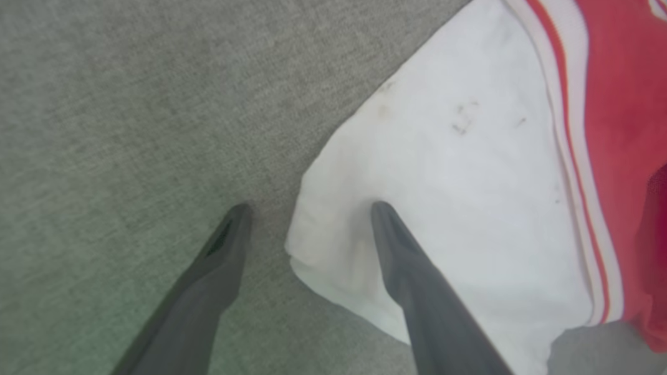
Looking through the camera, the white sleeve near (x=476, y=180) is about 12.0 centimetres away.
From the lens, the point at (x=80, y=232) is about 8.1 centimetres away.
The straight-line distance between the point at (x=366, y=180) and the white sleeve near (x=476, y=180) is 4.7 centimetres.
